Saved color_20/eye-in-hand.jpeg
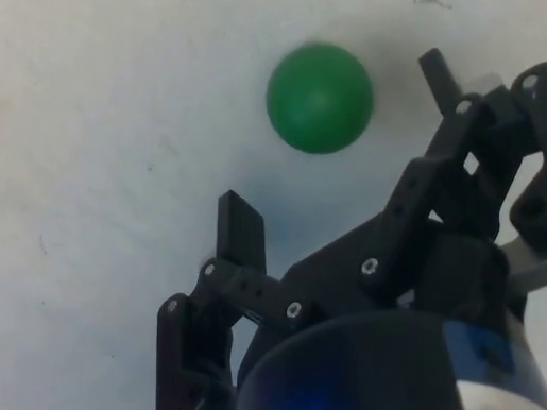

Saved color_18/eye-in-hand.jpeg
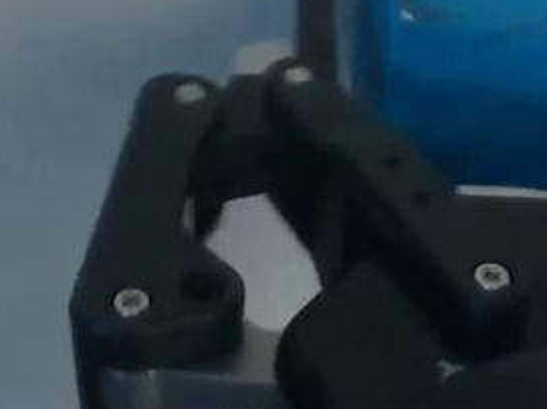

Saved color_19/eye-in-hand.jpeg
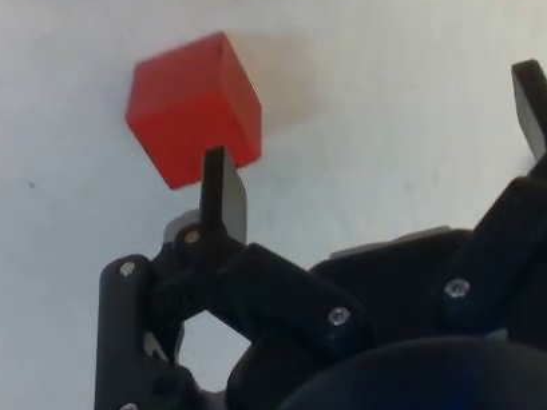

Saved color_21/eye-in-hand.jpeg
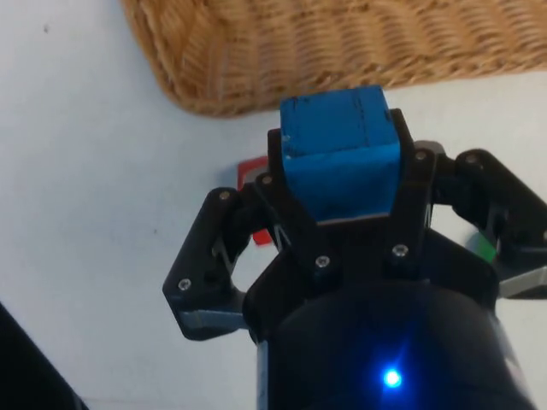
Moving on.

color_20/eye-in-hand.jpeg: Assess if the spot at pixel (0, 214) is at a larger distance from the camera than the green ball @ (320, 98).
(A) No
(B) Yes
B
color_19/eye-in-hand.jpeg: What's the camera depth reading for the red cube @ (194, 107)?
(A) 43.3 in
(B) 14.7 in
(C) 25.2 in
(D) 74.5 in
B
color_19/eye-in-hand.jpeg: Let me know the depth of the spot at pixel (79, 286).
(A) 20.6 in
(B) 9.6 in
A
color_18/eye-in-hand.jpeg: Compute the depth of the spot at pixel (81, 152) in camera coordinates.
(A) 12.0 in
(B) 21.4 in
A
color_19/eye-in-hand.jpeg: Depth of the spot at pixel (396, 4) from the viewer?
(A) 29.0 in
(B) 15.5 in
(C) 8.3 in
B
